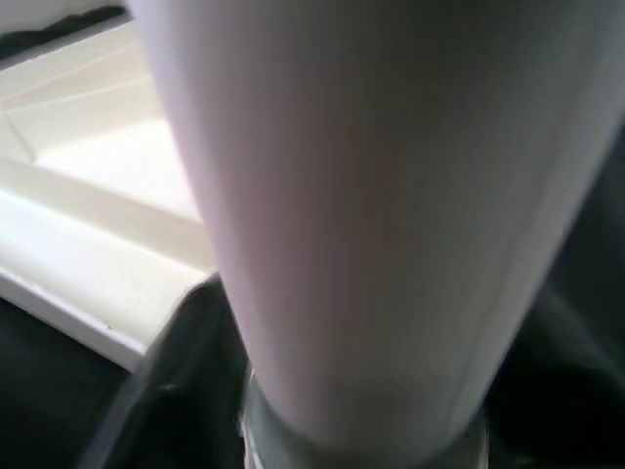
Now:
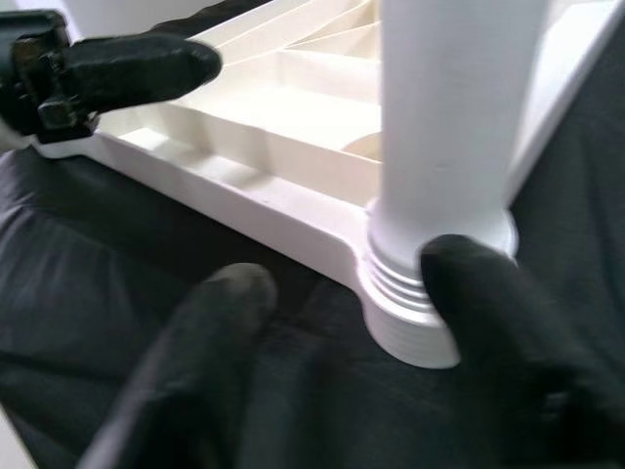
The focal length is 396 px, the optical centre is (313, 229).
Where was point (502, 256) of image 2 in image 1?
on the gripper
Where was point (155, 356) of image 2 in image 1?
on the gripper
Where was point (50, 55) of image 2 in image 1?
out of view
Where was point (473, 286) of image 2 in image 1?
on the gripper
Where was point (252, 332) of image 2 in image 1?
on the gripper
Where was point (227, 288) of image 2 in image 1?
on the gripper
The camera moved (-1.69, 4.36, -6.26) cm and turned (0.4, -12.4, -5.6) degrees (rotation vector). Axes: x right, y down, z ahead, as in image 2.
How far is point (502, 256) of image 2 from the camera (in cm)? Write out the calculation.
In image 1: it moves with the camera, so can't triangulate
Depth by eye ≈ 8.1 cm
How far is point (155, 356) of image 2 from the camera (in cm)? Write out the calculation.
In image 1: it moves with the camera, so can't triangulate
Depth by eye ≈ 6.3 cm
